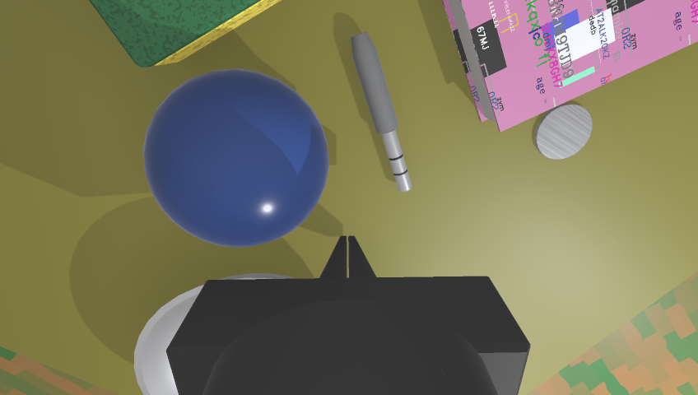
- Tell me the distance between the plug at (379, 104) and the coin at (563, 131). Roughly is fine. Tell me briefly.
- Close to 9 cm.
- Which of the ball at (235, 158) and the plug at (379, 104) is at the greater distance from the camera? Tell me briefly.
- It's the plug.
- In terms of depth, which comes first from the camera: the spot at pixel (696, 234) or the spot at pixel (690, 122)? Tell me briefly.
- The spot at pixel (690, 122) is in front.
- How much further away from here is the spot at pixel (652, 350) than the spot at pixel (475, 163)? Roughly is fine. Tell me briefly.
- I'd say 6 cm.
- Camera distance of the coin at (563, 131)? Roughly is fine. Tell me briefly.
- 16 cm.
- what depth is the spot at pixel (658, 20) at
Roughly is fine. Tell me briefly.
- Approximately 12 cm.
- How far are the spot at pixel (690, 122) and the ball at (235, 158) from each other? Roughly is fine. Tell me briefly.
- ~20 cm
